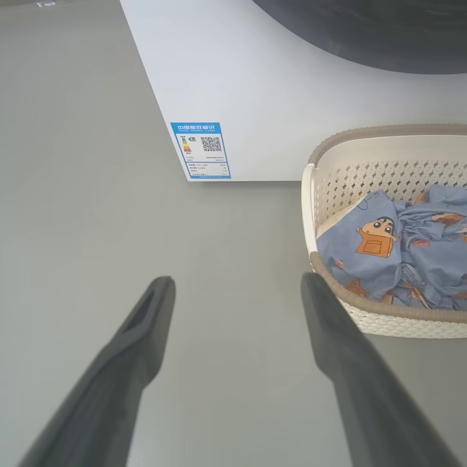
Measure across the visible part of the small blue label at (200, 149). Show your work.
Actual span ≈ 6.3 cm
Opposite edges: (181, 154), (224, 145)
Span in the image = √((224 - 181)² + (154 - 145)²) = 44 px
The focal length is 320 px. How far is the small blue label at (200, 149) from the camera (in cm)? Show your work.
Depth = focal length × actual span / span in the image = 320 × 6.3 / 44 = 45.8 cm
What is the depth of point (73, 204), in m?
0.53
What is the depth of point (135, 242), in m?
0.48
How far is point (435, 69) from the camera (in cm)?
27.7
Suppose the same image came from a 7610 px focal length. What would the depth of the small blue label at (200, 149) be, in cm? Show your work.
Depth = focal length × actual span / span in the image = 7610 × 6.3 / 44 = 1089.6 cm
